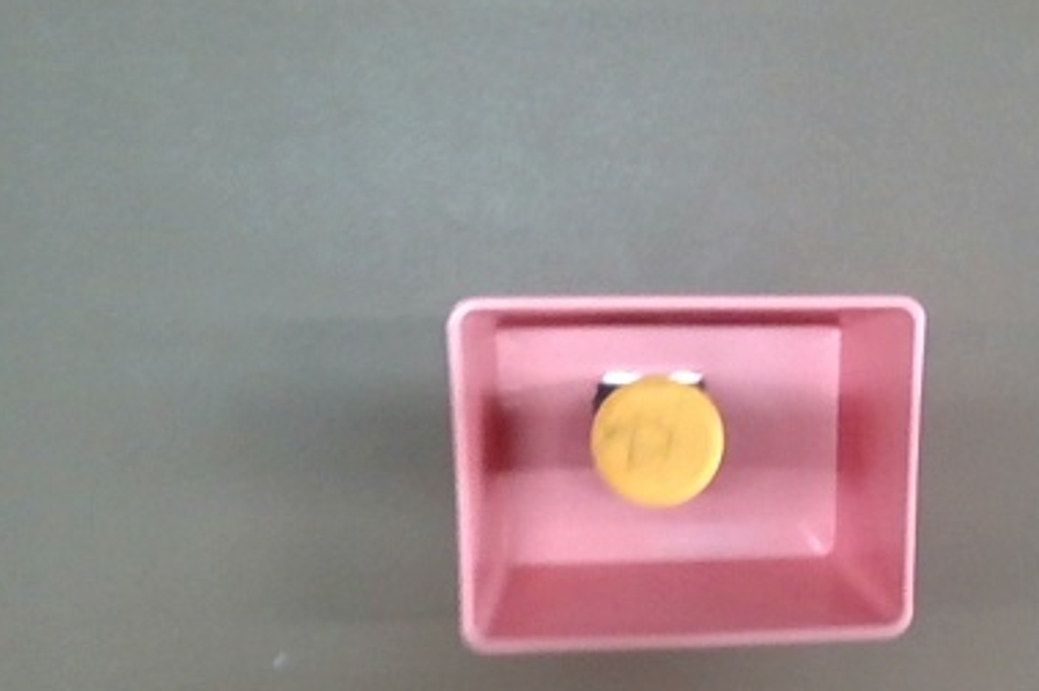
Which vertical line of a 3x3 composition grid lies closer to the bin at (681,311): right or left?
right
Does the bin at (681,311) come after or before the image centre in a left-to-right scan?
after
